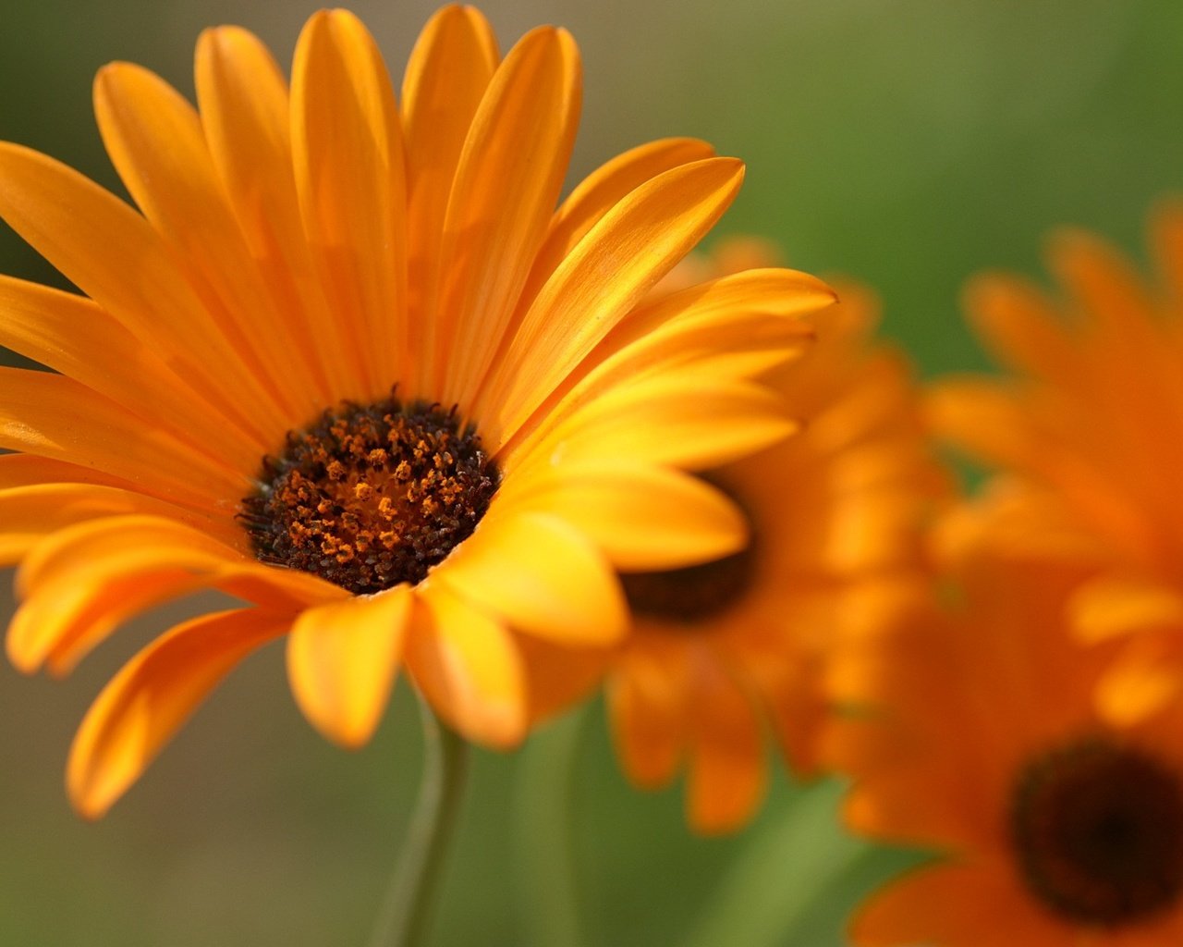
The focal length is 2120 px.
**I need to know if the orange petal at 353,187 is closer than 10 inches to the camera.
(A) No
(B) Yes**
(B) Yes

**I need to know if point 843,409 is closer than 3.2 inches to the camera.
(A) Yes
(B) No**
(B) No

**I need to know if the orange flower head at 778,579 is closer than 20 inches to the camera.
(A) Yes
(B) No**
(A) Yes

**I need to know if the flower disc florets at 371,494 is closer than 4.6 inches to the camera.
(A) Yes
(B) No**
(B) No

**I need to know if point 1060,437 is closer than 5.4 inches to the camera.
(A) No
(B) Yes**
(A) No

